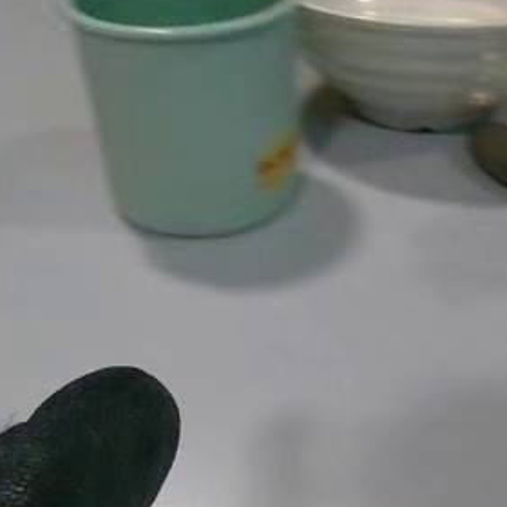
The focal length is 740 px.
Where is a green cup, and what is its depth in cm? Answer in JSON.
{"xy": [183, 40], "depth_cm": 24.5}
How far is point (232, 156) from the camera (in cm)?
28.1
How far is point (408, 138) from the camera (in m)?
0.354
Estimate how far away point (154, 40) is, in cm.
24.4
